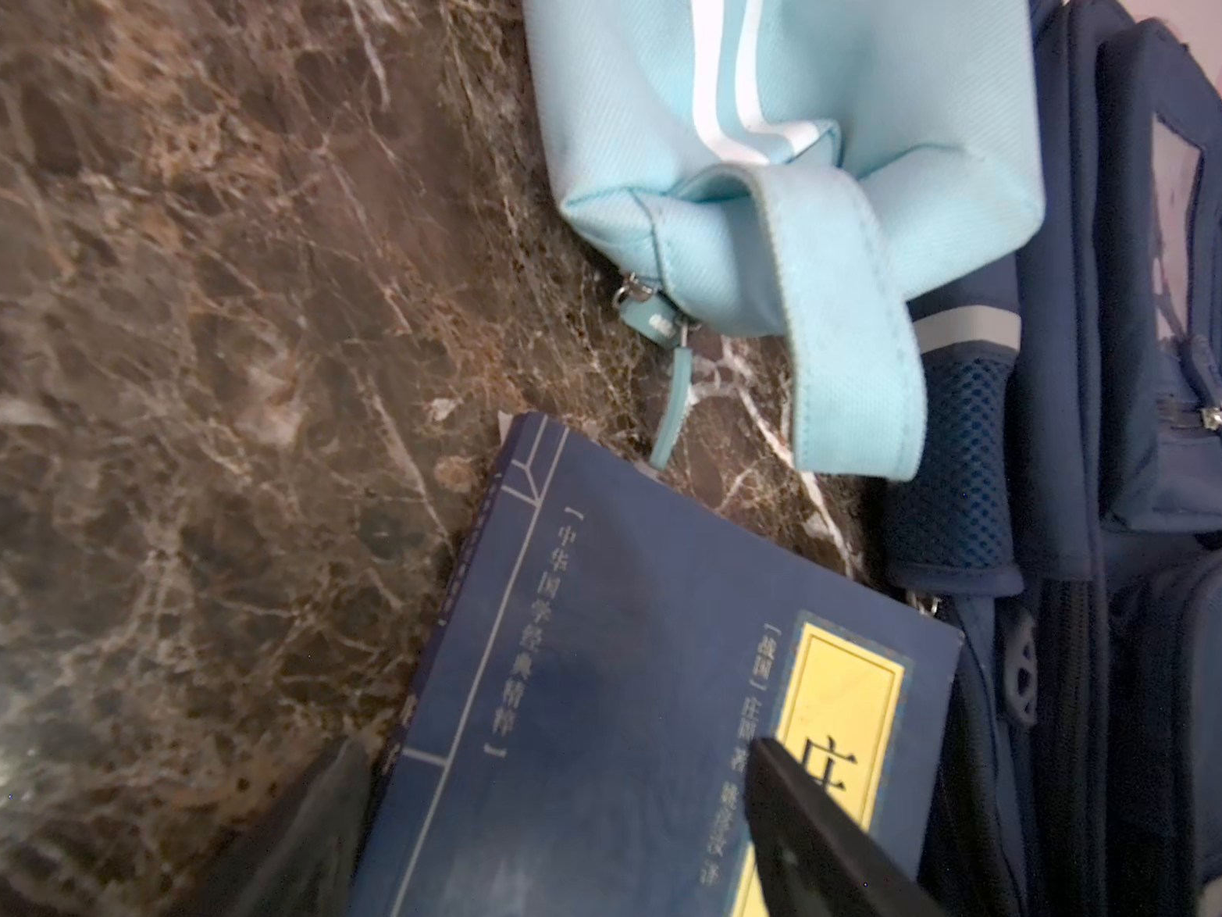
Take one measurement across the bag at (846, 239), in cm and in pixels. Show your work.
True span ≈ 8.8 cm
Opposite edges: (586, 239), (1025, 239)
Span in pixels = 1025 − 586 = 439 px
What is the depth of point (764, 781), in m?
0.09
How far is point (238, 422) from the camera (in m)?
0.09
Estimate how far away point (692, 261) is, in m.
0.10
